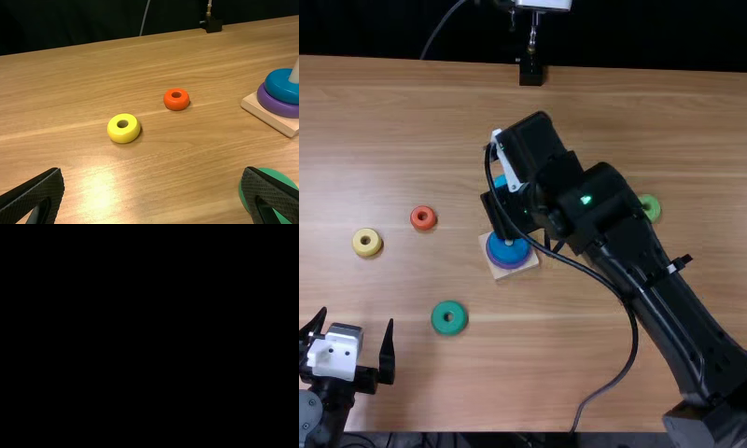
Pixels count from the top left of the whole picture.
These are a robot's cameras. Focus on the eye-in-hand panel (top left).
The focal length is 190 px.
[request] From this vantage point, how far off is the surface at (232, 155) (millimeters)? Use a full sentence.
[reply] The surface at (232, 155) has a depth from the camera of 244 mm.
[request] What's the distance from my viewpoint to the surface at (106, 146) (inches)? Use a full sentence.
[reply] In camera coordinates, the surface at (106, 146) has a depth of 10.7 in.
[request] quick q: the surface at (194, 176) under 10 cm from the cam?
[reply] no
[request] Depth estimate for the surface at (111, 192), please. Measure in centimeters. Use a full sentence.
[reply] Measured from the camera, the surface at (111, 192) is 22.1 cm away.
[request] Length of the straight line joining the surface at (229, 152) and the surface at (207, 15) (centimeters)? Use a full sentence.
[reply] The Euclidean distance from the surface at (229, 152) to the surface at (207, 15) measures 47.5 cm.
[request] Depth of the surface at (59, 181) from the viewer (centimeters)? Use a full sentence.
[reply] The surface at (59, 181) has a depth from the camera of 7.9 cm.
